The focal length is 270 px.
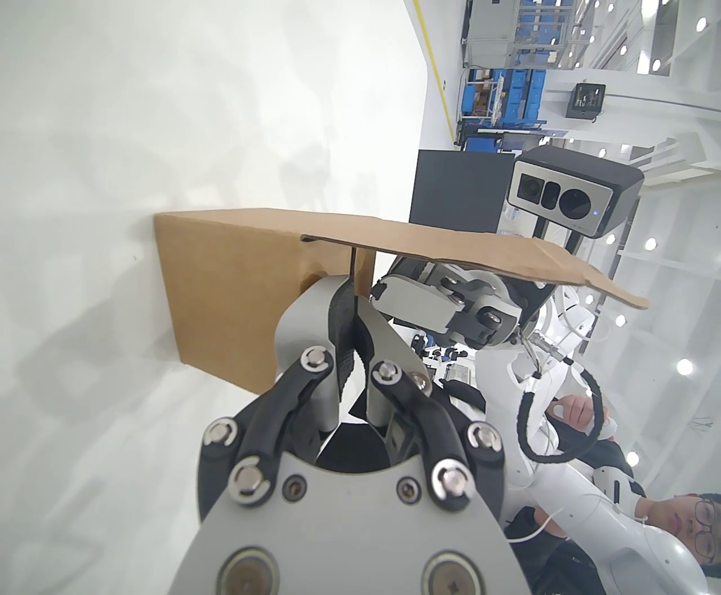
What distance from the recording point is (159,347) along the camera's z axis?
0.437 feet

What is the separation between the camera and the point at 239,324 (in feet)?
0.400

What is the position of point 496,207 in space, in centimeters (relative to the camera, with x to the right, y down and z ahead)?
(53.1, -34.4, 97.2)

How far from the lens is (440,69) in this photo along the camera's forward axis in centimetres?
337.2

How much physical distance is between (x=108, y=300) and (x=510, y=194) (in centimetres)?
23.4

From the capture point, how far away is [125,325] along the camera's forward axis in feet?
0.382

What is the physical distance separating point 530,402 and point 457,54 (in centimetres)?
597.8

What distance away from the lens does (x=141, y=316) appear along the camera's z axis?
122mm

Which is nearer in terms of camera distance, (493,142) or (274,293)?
(274,293)

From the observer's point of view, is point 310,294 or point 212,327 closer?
point 310,294

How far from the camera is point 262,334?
0.391ft

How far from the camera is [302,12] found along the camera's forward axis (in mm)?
176

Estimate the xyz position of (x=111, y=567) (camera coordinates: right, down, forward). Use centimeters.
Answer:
(-12.6, 13.9, 12.2)

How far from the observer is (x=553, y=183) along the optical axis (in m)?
0.154

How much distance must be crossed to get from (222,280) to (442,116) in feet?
16.806

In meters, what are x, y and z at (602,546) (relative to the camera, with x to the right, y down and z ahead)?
(0.377, 0.367, 0.350)

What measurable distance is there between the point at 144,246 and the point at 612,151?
879.3 cm

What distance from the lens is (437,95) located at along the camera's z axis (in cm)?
352.6

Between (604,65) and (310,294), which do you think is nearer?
(310,294)

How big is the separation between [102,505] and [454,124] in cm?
660.0

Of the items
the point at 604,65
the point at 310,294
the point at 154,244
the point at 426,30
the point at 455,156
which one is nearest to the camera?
the point at 310,294

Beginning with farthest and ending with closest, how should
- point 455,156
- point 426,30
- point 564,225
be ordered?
point 426,30
point 455,156
point 564,225
